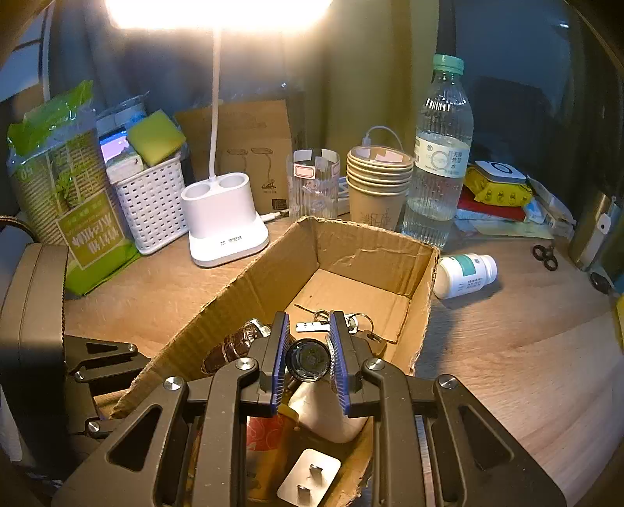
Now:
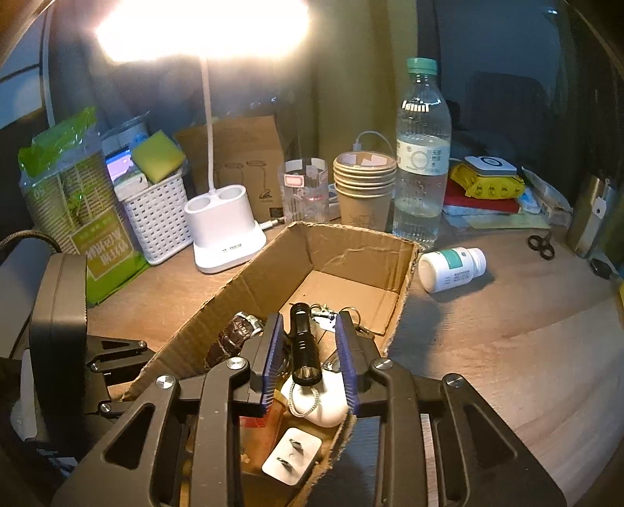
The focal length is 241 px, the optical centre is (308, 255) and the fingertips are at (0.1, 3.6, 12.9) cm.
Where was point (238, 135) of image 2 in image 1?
[243, 119]
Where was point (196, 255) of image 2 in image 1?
[192, 246]
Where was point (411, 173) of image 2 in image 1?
[429, 173]
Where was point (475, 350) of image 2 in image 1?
[485, 360]
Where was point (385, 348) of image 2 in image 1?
[413, 362]
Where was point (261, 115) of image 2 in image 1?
[271, 99]
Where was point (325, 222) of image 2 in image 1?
[336, 218]
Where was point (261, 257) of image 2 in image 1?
[268, 254]
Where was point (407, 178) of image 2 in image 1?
[424, 177]
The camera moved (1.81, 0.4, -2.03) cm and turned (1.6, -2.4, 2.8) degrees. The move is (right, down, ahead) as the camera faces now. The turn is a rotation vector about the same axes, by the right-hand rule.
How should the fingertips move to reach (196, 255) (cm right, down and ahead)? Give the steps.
In image 1: (192, 246)
Lens distortion: small
Corrected for the turn = (192, 246) rotated by (-1.6, 2.4, -2.8) degrees = (204, 258)
Disparity in x = 204 - 196 = 8 px, too small to triangulate
Depth ~ 30.7 cm
Right of the camera ~ -15.3 cm
Down from the camera ~ 0.1 cm
From the fingertips = (right, down, depth) - fingertips = (-15.3, 0.1, 30.7) - (0.1, 3.6, 12.9) = (-15.4, -3.5, 17.8) cm
Between the fingers? no
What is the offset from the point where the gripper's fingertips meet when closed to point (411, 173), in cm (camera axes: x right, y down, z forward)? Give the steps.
In image 1: (429, 173)
Lens distortion: too large to triangulate
Depth ~ 23.2 cm
Right of the camera ~ 11.1 cm
Down from the camera ~ -8.8 cm
From the fingertips = (right, down, depth) - fingertips = (11.1, -8.8, 23.2) - (0.1, 3.6, 12.9) = (11.0, -12.4, 10.3) cm
Between the fingers? no
